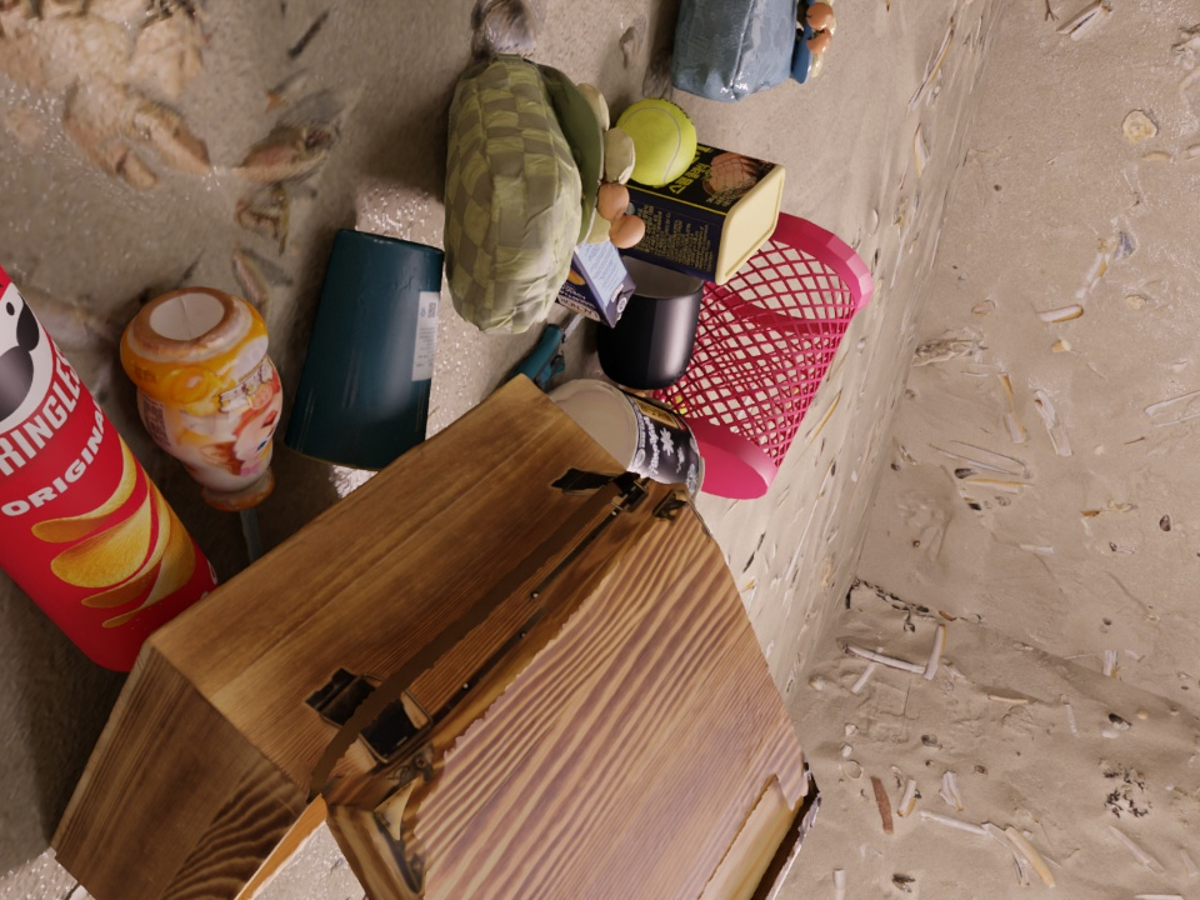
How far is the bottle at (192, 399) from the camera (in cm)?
53.3
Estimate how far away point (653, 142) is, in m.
0.855
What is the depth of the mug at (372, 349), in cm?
63.0
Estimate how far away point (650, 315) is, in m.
0.956
